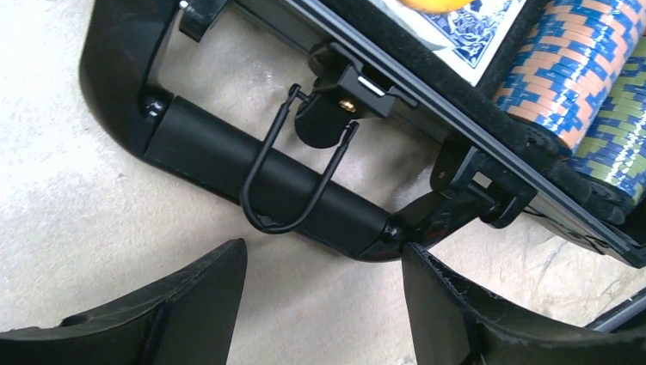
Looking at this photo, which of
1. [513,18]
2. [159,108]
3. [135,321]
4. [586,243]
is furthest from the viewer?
[586,243]

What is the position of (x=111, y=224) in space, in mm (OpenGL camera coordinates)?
(-77, -15, -139)

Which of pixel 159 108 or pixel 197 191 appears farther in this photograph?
pixel 197 191

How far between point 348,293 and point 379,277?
0.055ft

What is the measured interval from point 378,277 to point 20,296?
14.0cm

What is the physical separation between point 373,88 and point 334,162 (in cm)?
3.5

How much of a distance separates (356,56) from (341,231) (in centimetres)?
6.9

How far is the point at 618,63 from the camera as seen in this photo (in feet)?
0.436

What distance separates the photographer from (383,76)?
0.343ft

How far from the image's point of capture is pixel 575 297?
221 millimetres

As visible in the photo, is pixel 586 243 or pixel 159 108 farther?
pixel 586 243

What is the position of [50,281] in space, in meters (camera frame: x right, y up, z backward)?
(-0.098, -0.036, -0.137)

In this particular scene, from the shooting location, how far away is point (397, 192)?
0.559 ft

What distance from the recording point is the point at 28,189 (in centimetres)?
13.0

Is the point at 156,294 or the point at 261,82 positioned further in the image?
the point at 261,82

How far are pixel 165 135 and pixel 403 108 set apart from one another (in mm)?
78

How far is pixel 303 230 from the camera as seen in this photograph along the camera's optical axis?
14.3cm

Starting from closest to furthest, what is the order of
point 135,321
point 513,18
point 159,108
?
point 135,321 < point 159,108 < point 513,18

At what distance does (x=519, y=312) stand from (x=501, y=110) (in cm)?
7.7

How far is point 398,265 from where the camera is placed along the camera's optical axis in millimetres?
178

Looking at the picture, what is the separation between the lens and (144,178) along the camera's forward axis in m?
0.139

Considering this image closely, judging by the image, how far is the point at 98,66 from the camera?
0.347ft

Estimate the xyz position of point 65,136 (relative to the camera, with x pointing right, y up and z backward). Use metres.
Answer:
(-0.087, 0.016, -0.130)
